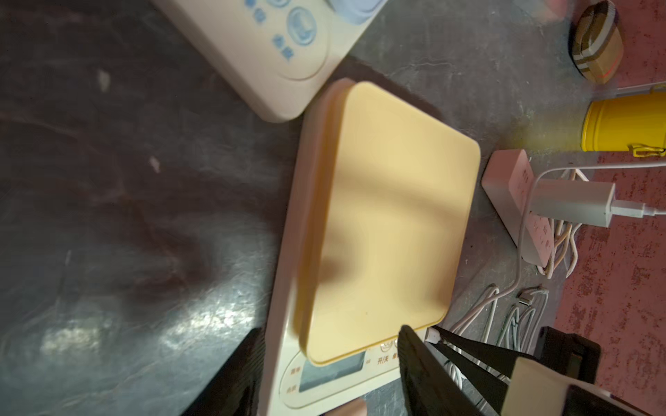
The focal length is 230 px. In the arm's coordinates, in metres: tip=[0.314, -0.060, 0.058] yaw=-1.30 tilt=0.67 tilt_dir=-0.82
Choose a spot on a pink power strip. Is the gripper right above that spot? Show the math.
Pink power strip: at (507, 179)
Spot straight below the gripper: (308, 315)
Error right in the picture ≈ 0.220 m
Error up in the picture ≈ 0.049 m
Picture right, in the arm's axes = (cos(yaw), sin(yaw)) = (cos(-1.30), sin(-1.30)) = (0.267, -0.964)
Picture up, in the arm's axes = (-sin(yaw), cos(yaw)) = (0.964, 0.267)
Move = error right · picture right + error up · picture up = 0.220 · (0.267, -0.964) + 0.049 · (0.964, 0.267) = (0.106, -0.199) m
Goal = tip + move = (0.314, -0.060) + (0.106, -0.199) = (0.420, -0.259) m
Distance to move = √(0.106² + (-0.199)²) = 0.225 m
Lined up (within 0.02 m)? 0.225 ≥ 0.02, so no
